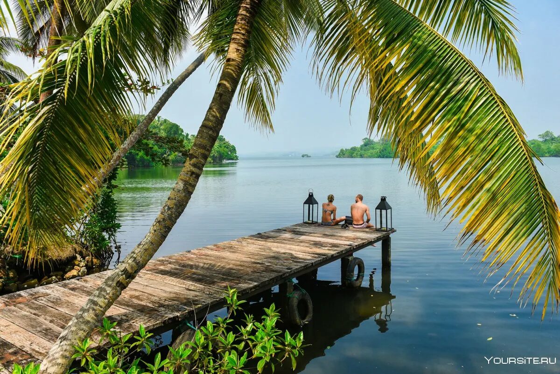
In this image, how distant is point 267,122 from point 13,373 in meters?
6.58

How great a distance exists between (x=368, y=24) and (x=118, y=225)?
401 inches

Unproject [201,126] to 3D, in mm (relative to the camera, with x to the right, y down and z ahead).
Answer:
(-860, -661, 4484)

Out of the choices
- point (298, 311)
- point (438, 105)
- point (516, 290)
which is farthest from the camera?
point (516, 290)

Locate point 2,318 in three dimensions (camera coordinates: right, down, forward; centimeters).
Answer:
(-352, 167, 520)

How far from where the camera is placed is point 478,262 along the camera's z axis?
1329 centimetres

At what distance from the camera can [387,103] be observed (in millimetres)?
4848

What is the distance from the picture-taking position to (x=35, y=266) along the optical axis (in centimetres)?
1045

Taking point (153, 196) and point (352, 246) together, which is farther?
point (153, 196)

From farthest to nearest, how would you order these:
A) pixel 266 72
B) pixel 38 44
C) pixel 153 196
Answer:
pixel 153 196 → pixel 38 44 → pixel 266 72

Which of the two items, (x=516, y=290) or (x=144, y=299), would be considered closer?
(x=144, y=299)

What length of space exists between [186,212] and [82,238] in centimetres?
1374

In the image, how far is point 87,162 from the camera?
3.81 m

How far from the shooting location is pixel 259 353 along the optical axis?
358cm

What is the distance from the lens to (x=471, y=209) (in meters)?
3.14

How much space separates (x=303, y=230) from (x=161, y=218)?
822 centimetres

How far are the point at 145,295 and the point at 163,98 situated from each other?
12.9 feet

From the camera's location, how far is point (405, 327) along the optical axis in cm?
845

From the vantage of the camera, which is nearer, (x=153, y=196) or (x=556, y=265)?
(x=556, y=265)

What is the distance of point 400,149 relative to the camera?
459 cm

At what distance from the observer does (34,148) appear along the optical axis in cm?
353

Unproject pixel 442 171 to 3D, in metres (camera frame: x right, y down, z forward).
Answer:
(1.30, -0.13, 3.29)

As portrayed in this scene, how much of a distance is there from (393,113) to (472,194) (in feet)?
6.25
